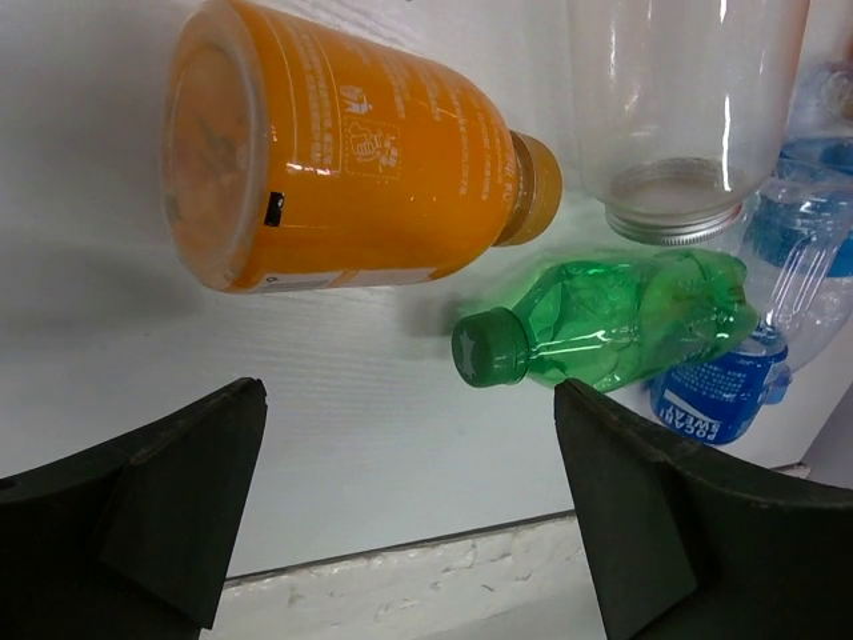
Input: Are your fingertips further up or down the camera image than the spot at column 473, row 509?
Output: up
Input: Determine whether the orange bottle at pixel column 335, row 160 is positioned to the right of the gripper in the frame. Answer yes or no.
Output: no
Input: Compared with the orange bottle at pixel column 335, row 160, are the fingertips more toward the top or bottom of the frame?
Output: bottom
